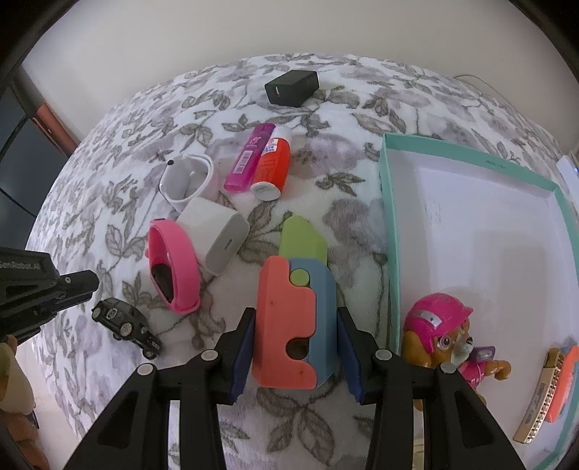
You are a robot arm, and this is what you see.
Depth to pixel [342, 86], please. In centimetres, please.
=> Pixel [342, 86] sits about 22.1 centimetres away.
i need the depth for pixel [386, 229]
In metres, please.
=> About 0.139 metres from the camera.
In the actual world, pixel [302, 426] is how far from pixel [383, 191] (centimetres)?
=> About 16.8 centimetres.
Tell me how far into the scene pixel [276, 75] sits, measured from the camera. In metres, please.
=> I'd estimate 0.259 metres.
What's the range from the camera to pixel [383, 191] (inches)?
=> Estimated at 5.9 inches.
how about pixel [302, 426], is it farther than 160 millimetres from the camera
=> no
